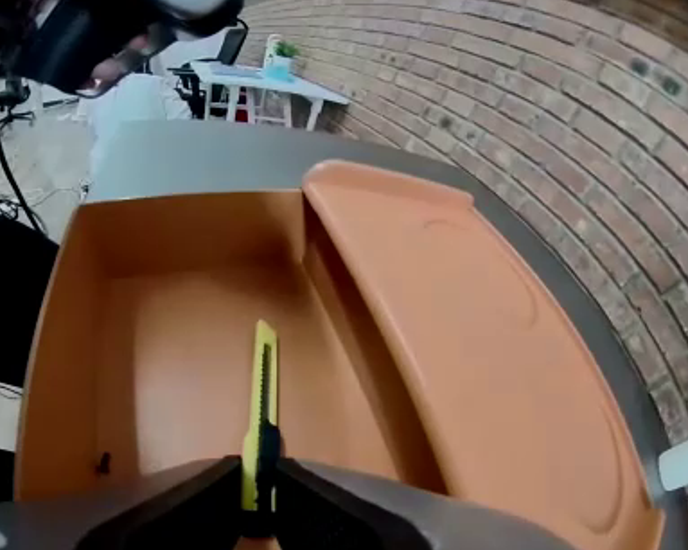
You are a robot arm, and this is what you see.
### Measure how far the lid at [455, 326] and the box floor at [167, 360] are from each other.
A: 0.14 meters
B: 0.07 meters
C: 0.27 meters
A

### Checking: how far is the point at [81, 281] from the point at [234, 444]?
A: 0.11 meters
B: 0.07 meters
A

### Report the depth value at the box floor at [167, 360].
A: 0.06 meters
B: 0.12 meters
B

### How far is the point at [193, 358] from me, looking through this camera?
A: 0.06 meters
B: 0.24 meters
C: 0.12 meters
C

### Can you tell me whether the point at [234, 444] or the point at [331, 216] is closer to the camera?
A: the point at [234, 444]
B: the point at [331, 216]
A

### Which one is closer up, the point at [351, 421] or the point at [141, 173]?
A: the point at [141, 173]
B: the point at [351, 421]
B

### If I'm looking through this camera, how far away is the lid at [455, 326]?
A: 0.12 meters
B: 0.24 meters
A

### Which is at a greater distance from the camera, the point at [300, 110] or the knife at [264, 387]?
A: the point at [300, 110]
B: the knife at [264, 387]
A

